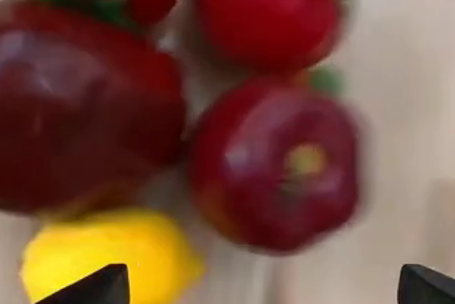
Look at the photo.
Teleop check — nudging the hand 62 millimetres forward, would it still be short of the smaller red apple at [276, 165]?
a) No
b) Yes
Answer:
a)
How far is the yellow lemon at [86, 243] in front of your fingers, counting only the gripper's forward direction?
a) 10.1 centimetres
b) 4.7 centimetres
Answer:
b)
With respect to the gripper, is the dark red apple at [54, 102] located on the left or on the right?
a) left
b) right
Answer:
a)
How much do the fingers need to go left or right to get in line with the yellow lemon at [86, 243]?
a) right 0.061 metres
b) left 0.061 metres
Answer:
b)
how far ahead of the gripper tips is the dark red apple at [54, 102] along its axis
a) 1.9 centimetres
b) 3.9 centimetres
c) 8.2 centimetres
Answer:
b)
